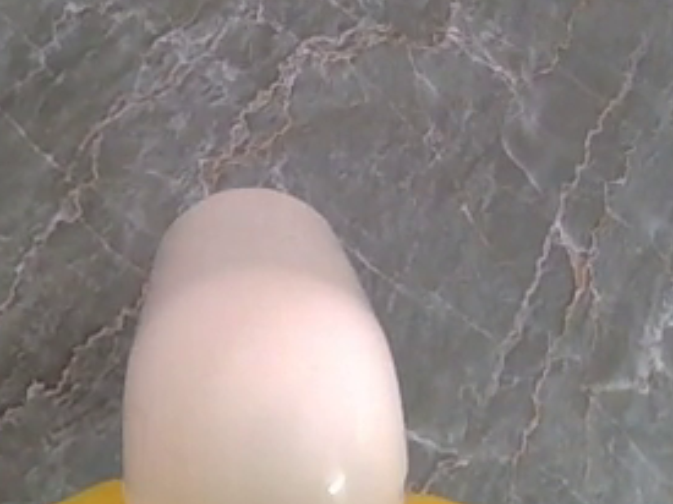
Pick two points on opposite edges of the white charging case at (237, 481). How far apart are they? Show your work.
Real span ≈ 2.0 cm
Edge pixels: (126, 481), (405, 481)
Apparent span = 405 − 126 = 279 px
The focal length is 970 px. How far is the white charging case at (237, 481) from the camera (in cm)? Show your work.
Distance = focal length × real span ÷ apparent span = 970 × 2.0 ÷ 279 = 7.0 cm
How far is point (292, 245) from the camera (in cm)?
8.4
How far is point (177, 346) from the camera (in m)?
0.069
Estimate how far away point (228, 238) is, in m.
0.087
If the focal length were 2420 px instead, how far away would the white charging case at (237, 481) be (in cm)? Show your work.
Distance = focal length × real span ÷ apparent span = 2420 × 2.0 ÷ 279 = 17.3 cm
